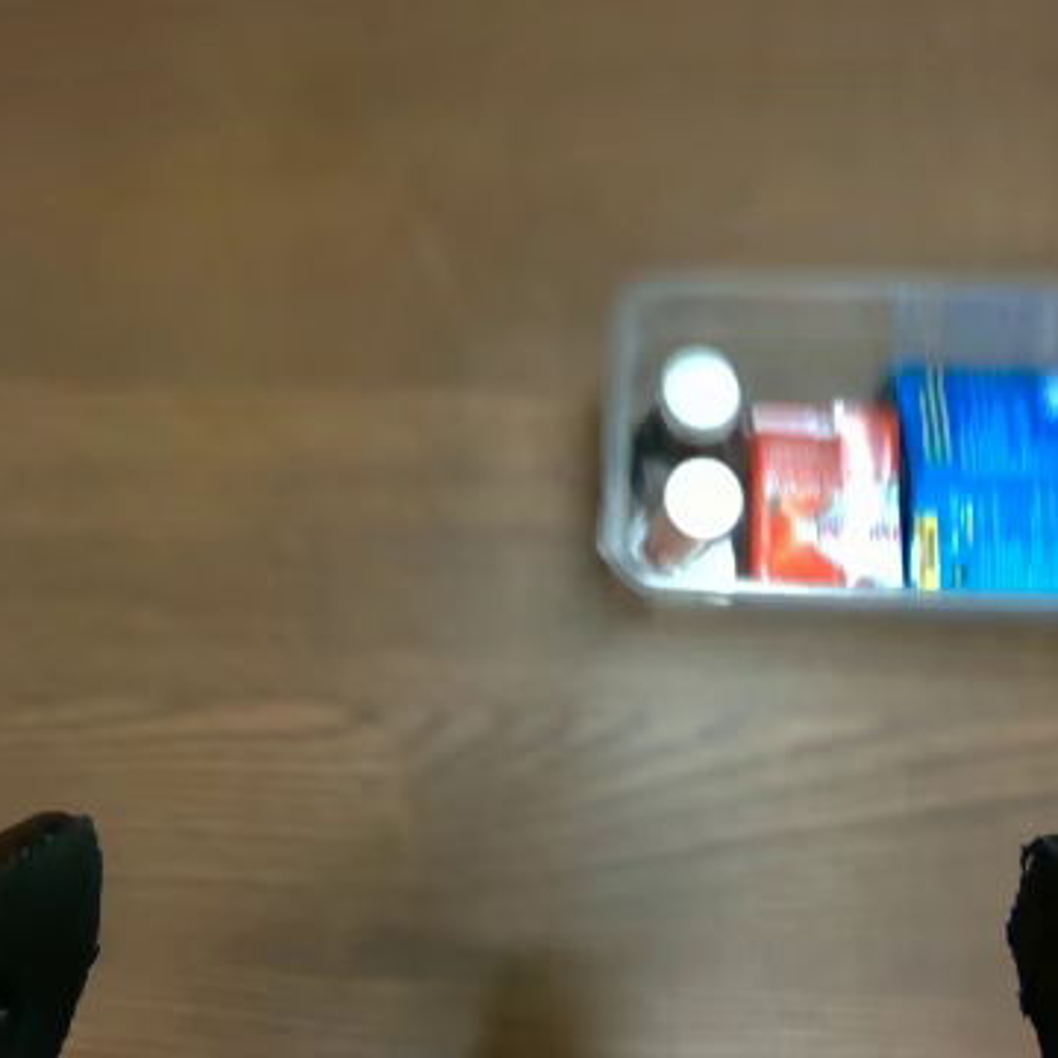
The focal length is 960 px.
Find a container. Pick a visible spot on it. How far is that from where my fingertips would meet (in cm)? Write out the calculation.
Where the fingertips would meet: pixel (545, 869), depth ≈ 9.5 cm
Container: pixel (815, 333), depth ≈ 49.7 cm
Ahead = object depth − fingertip depth = 49.7 − 9.5 = 40.2 cm
Right of the fingertips ≈ 13.7 cm
Down from the fingertips ≈ -13.7 cm
Distance = √(ahead² + right² + down²) = √(40.2² + 13.7² + (-13.7)²) = 44.6 cm
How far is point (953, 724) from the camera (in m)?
0.452
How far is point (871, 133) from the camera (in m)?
0.523
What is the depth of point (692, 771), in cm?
45.0
